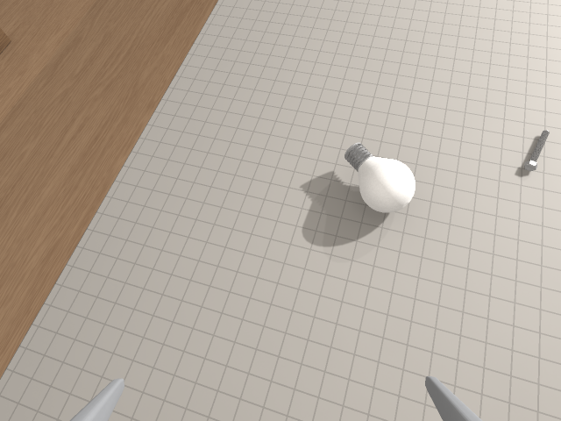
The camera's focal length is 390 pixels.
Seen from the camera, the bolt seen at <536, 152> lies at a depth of 10 in.
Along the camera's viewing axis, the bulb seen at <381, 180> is 9 in out.
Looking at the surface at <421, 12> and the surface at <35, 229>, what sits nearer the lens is the surface at <421, 12>.
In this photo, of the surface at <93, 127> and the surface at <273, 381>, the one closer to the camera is the surface at <273, 381>.
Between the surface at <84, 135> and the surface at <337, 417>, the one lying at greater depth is the surface at <84, 135>.
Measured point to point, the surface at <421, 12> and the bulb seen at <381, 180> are 7 in apart.
